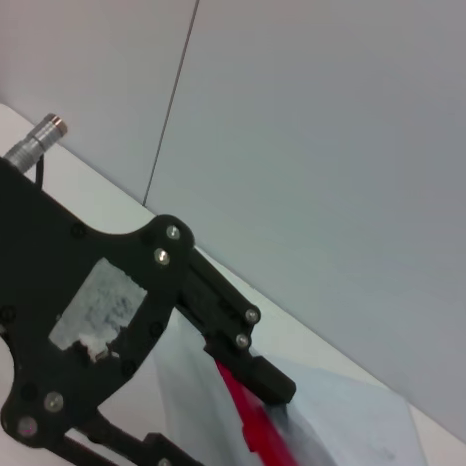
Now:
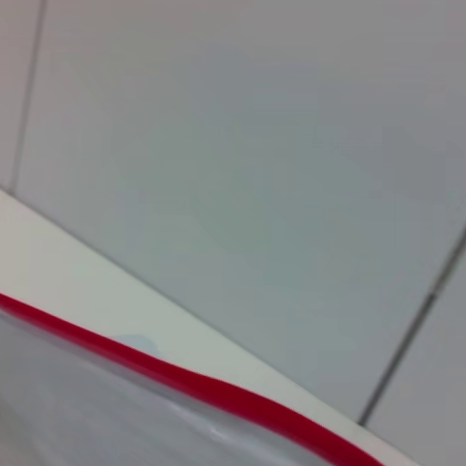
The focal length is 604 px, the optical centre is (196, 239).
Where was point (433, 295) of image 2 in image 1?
out of view
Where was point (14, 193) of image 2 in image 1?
[145, 203]
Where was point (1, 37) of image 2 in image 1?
[151, 55]
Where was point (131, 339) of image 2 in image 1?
hidden
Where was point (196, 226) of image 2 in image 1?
[337, 256]
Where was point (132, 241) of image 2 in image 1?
[264, 264]
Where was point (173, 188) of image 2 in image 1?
[315, 215]
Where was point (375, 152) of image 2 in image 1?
out of view
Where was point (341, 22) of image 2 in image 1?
out of view
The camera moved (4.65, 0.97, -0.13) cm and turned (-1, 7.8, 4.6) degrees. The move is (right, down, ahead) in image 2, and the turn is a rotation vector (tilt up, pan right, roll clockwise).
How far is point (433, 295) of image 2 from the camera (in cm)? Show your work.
Match in image 1: out of view, so can't triangulate
Estimated depth ~ 39.8 cm
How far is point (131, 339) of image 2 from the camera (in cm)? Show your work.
Match in image 1: hidden, so can't triangulate
Estimated depth ~ 46.4 cm
